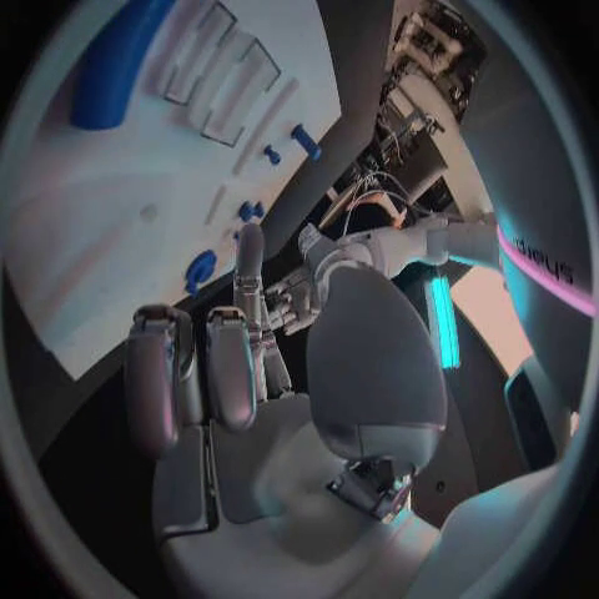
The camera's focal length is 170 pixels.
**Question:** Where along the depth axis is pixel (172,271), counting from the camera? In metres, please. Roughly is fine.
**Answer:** It's roughly 0.20 metres from the lens.

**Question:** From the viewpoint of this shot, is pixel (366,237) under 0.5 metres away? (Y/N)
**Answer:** Y

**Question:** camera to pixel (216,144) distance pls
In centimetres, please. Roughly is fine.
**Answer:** Depth: 12 centimetres.

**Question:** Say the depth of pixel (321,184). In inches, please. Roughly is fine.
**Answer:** 20 inches or so.

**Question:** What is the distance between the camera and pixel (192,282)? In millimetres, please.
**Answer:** Roughly 256 millimetres from the viewpoint.

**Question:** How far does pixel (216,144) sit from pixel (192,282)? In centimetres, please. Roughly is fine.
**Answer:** They're about 19 centimetres apart.

